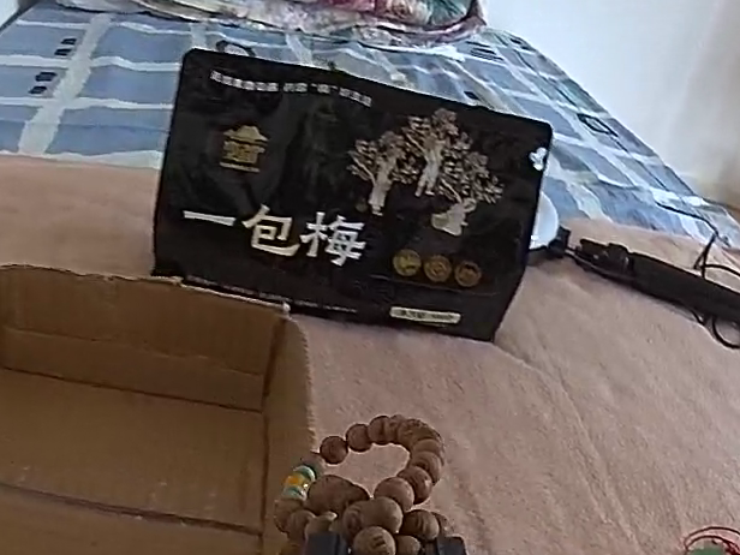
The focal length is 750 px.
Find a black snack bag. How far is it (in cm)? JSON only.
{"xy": [314, 188], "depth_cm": 43.1}
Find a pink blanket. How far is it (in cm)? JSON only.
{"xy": [601, 431], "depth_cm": 44.8}
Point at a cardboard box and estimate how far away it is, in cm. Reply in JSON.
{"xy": [40, 545], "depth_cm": 27.8}
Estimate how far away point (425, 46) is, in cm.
116.9
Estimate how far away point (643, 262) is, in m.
0.616
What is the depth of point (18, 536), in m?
0.277
